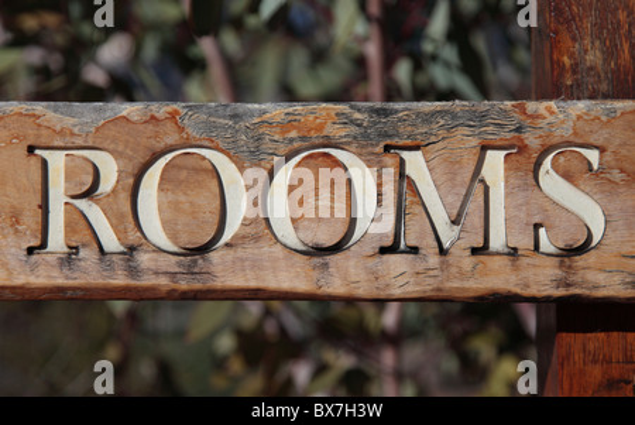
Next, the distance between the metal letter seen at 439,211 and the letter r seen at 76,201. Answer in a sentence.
My estimate is 23.1 cm.

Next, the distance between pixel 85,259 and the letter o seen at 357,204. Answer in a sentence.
My estimate is 17.8 cm.

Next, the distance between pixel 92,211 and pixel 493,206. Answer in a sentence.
My estimate is 25.5 cm.

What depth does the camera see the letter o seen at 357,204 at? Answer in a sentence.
Its depth is about 66.5 cm.

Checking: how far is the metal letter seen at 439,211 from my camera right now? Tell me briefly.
66.2 cm.

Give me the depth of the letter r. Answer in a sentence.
It's about 66.9 cm away.

